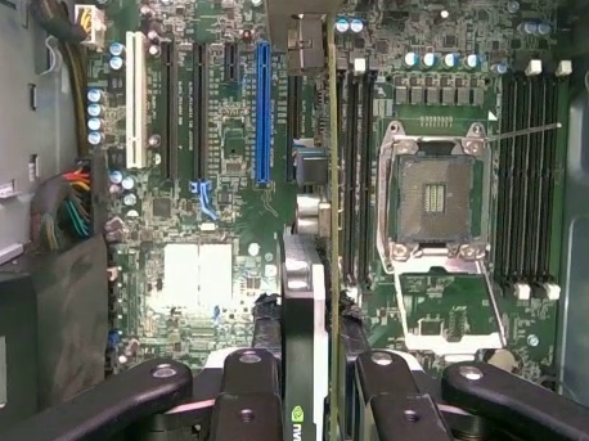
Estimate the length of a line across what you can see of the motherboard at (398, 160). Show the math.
True span ≈ 30.9 cm
Endpoints: (103, 151), (563, 165)
Span in the image = sqrt((563 - 103)^2 + (165 - 151)^2) = 460 px
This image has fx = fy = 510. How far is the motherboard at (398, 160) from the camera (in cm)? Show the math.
Depth = focal length * true span / span in the image = 510 * 30.9 / 460 = 34.3 cm
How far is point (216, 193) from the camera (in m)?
0.338
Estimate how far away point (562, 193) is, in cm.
34.4
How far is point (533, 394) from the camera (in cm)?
9.2
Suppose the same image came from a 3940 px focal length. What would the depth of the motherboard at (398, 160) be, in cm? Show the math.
Depth = focal length * true span / span in the image = 3940 * 30.9 / 460 = 264.7 cm
